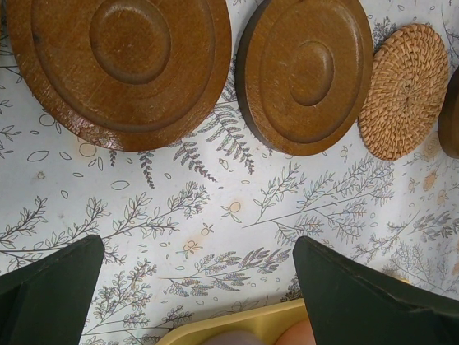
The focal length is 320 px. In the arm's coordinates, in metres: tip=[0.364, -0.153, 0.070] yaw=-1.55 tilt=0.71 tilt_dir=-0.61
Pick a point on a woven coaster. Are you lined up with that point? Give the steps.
Woven coaster: pixel (405, 99)
Where the gripper would land, going straight down: (154, 205)
Offset right in the image ≈ 0.214 m
Offset up in the image ≈ 0.065 m
Image right, in the arm's axes = (cos(yaw), sin(yaw)) = (cos(-1.55), sin(-1.55)) = (0.021, -1.000)
Image up, in the arm's axes = (-sin(yaw), cos(yaw)) = (1.000, 0.021)
Move = offset right · image right + offset up · image up = 0.214 · (0.021, -1.000) + 0.065 · (1.000, 0.021) = (0.069, -0.213) m
Target = tip + move = (0.364, -0.153) + (0.069, -0.213) = (0.433, -0.366) m
Distance to move = √(0.069² + (-0.213)²) = 0.224 m
Lined up (within 0.02 m)? 0.224 ≥ 0.02, so no
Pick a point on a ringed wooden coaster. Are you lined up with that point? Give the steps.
Ringed wooden coaster: pixel (452, 119)
Where the gripper would land, going straight down: (154, 205)
Offset right in the image ≈ 0.284 m
Offset up in the image ≈ 0.046 m
Image right, in the arm's axes = (cos(yaw), sin(yaw)) = (cos(-1.55), sin(-1.55)) = (0.021, -1.000)
Image up, in the arm's axes = (-sin(yaw), cos(yaw)) = (1.000, 0.021)
Move = offset right · image right + offset up · image up = 0.284 · (0.021, -1.000) + 0.046 · (1.000, 0.021) = (0.052, -0.283) m
Target = tip + move = (0.364, -0.153) + (0.052, -0.283) = (0.416, -0.436) m
Distance to move = √(0.052² + (-0.283)²) = 0.288 m
Lined up (within 0.02 m)? 0.288 ≥ 0.02, so no
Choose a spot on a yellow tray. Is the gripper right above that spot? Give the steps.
Yellow tray: pixel (267, 321)
Where the gripper would land, going straight down: (154, 205)
Offset right in the image ≈ 0.094 m
Offset up in the image ≈ -0.118 m
Image right, in the arm's axes = (cos(yaw), sin(yaw)) = (cos(-1.55), sin(-1.55)) = (0.021, -1.000)
Image up, in the arm's axes = (-sin(yaw), cos(yaw)) = (1.000, 0.021)
Move = offset right · image right + offset up · image up = 0.094 · (0.021, -1.000) + (-0.118) · (1.000, 0.021) = (-0.116, -0.096) m
Target = tip + move = (0.364, -0.153) + (-0.116, -0.096) = (0.248, -0.249) m
Distance to move = √((-0.116)² + (-0.096)²) = 0.151 m
Lined up (within 0.02 m)? 0.151 ≥ 0.02, so no
